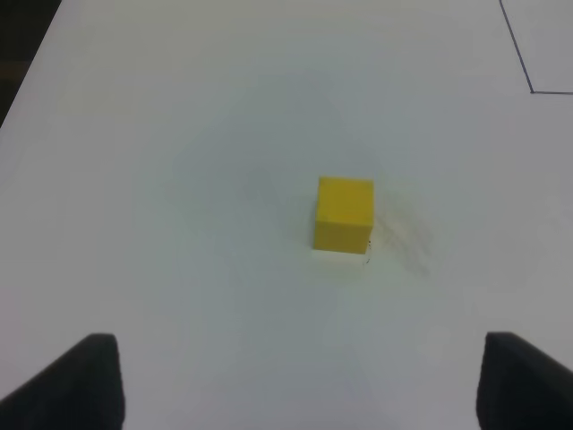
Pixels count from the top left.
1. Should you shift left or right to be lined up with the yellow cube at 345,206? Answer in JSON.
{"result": "right"}
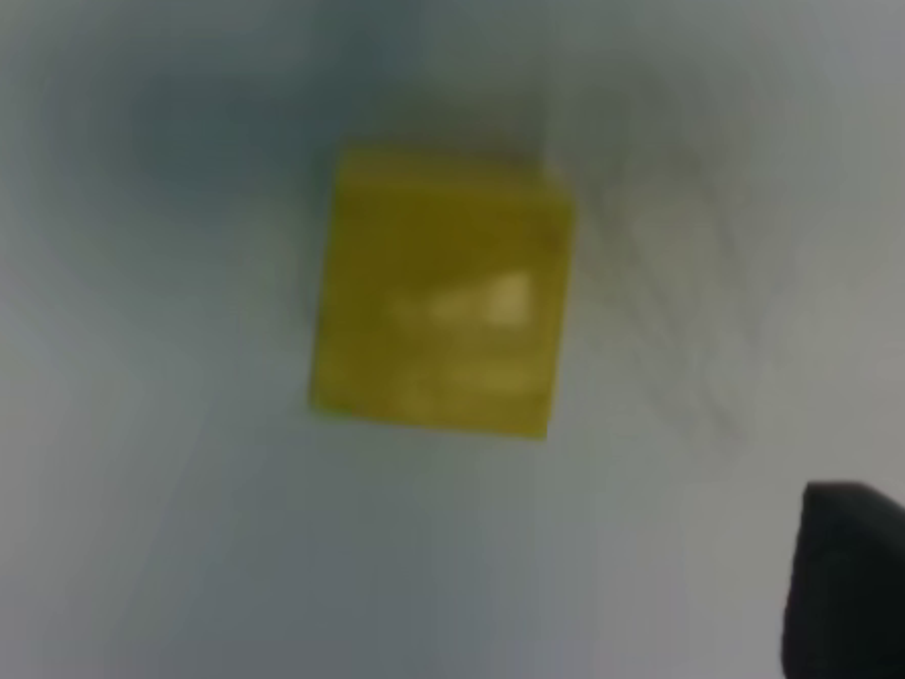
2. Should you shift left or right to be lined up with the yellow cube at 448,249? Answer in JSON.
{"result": "right"}
